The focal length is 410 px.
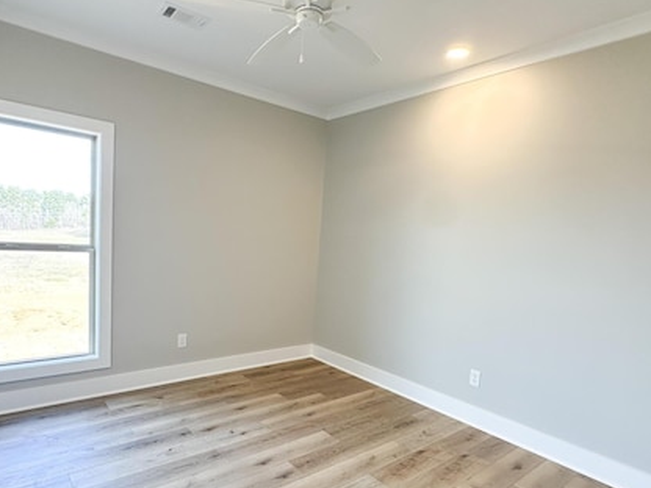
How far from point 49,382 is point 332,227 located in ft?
9.61

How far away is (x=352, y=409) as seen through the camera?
325 cm

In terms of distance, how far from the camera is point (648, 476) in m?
2.34

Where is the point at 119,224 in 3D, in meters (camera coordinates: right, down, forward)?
(-1.66, -0.14, 3.19)

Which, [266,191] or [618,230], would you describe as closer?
[618,230]

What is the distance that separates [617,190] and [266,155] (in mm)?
2842

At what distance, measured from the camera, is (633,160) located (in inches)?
99.7

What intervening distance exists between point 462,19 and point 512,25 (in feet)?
1.07

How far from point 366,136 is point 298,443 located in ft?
9.53

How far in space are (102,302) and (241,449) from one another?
164 centimetres

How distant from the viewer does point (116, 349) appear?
319cm

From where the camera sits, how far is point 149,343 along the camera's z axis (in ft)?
11.1

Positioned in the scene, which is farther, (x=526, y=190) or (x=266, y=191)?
(x=266, y=191)

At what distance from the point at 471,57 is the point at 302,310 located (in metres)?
2.84

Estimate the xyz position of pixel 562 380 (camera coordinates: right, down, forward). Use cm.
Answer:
(157, 93, 271)

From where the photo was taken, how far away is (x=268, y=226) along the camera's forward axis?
13.6 ft

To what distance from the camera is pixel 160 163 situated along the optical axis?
3.38 metres

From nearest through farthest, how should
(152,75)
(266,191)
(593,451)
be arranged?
(593,451), (152,75), (266,191)

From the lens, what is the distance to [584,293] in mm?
2661

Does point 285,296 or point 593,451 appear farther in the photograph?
point 285,296

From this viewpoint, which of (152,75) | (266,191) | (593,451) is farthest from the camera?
(266,191)

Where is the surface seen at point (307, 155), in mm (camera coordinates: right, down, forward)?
(-213, -919, 4431)

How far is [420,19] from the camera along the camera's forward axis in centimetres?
263
